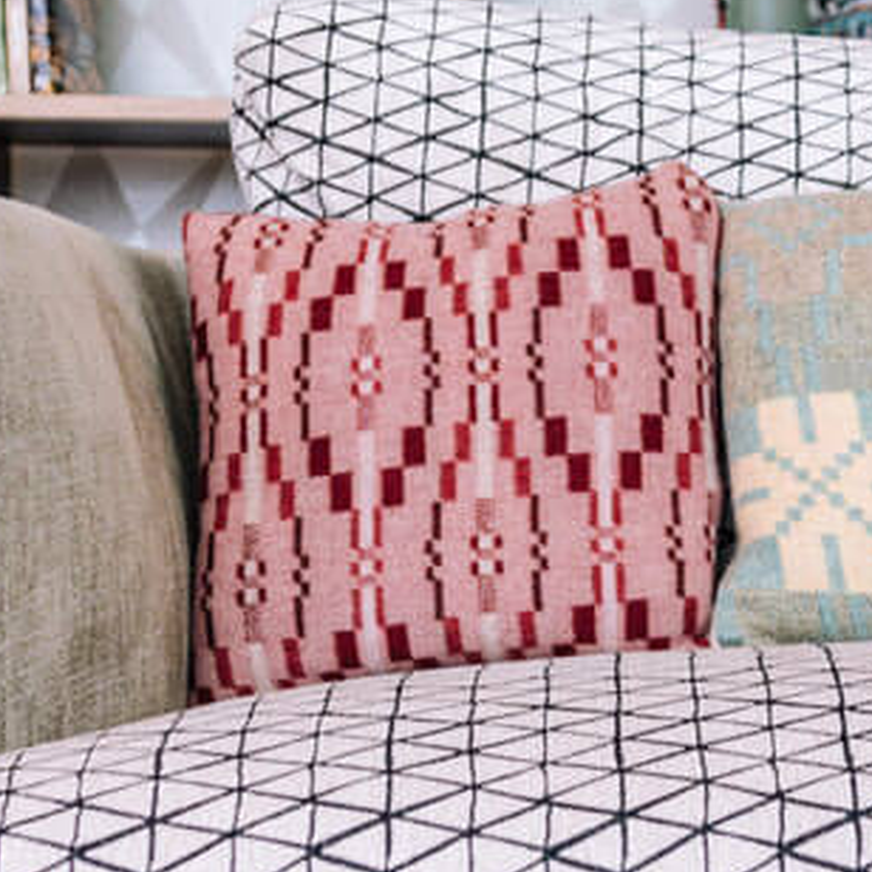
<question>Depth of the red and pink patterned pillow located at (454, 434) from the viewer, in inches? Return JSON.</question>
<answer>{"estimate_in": 102.2}</answer>
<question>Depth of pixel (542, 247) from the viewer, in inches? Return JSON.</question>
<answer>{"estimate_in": 104.4}</answer>
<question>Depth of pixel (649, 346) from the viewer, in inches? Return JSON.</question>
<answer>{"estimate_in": 103.7}</answer>
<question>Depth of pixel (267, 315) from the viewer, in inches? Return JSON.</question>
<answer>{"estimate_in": 103.9}</answer>
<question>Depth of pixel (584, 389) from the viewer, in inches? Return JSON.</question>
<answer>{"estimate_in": 102.8}</answer>
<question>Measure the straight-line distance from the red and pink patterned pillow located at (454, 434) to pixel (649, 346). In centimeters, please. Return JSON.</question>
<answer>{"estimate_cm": 13.8}</answer>
